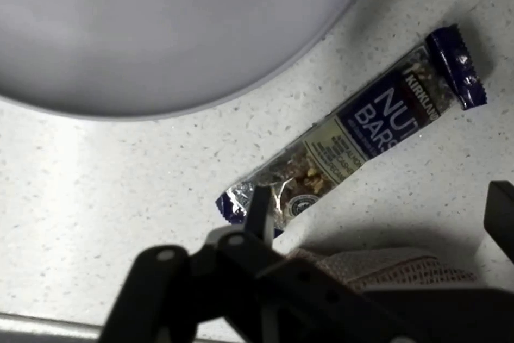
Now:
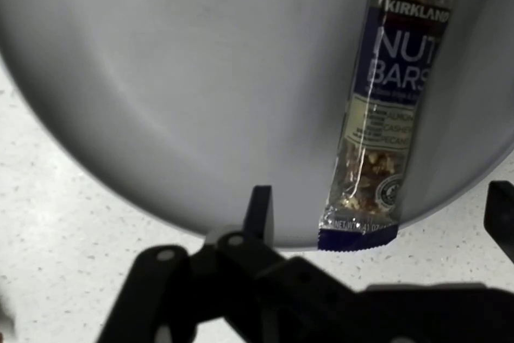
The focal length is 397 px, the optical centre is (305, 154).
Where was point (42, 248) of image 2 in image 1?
out of view
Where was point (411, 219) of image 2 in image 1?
[286, 62]
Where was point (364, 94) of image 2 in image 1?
moved
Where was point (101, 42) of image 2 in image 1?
out of view
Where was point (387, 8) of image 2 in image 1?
moved
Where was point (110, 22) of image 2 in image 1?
out of view
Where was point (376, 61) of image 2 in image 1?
moved
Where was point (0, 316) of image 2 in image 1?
out of view
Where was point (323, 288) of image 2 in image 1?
on the gripper
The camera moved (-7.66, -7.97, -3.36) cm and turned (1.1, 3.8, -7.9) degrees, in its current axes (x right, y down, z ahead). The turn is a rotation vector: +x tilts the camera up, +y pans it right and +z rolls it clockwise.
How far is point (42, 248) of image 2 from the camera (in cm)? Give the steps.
Same point in image 1: out of view, so can't triangulate
Depth by eye ≈ 22.9 cm
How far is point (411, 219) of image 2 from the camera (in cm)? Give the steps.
Same point in image 1: (286, 62)
Lens distortion: small
Corrected for the turn = (286, 62) rotated by (-1.1, -3.8, 7.9) degrees = (272, 66)
Shift in y = 66 - 219 = -153 px
Pixels from centre = 66 - 154 = -88 px
Depth = (focal length * move down - pixels from centre * move ahead) / shift = (397 * (-7.97) - (-88) * (-3.36)) / (-153) = (-3164.09 - 295.68) / (-153) = -3459.77 / (-153) = 22.6 cm
